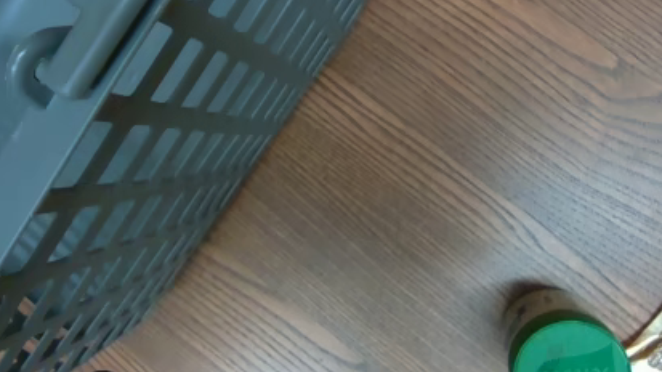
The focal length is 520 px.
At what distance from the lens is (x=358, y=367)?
0.394 metres

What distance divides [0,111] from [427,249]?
0.359m

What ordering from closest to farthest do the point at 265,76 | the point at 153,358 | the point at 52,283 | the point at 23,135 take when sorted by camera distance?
the point at 23,135 → the point at 52,283 → the point at 265,76 → the point at 153,358

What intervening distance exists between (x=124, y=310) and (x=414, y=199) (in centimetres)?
20.6

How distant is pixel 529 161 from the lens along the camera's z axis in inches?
14.24

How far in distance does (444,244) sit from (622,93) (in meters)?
0.163

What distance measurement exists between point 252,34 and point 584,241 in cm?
26.9

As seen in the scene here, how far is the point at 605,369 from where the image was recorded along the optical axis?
273 millimetres

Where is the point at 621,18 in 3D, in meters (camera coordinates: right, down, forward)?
(0.200, -0.116, 0.346)

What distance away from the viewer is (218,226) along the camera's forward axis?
0.419 meters

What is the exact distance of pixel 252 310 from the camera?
0.414 metres

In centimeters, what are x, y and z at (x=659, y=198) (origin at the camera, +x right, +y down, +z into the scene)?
(22.9, 0.8, 34.1)

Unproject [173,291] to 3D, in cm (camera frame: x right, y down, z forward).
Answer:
(-12.6, 8.5, 42.9)

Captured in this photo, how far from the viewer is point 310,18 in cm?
26.8

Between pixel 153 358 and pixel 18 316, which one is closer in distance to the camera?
pixel 18 316

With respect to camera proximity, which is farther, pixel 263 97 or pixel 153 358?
pixel 153 358

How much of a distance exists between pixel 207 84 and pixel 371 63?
0.197m

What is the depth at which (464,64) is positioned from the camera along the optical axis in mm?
373

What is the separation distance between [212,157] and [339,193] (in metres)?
0.137

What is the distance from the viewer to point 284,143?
406mm

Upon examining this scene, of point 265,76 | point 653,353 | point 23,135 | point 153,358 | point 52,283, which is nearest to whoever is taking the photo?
point 23,135

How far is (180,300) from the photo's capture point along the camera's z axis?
0.429m
